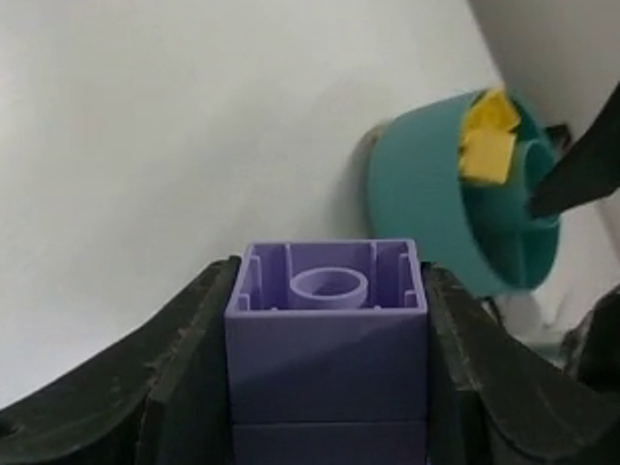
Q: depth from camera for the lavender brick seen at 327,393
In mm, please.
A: Around 127 mm.
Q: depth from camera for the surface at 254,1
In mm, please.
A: Around 522 mm.
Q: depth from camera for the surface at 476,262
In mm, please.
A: Around 518 mm.
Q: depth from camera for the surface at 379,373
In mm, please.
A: Around 126 mm.
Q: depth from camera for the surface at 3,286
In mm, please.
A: Around 378 mm.
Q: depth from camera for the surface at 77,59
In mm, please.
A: Around 421 mm.
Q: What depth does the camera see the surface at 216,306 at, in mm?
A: I'd say 120 mm.
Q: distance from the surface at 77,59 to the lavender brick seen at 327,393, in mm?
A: Roughly 340 mm in a straight line.
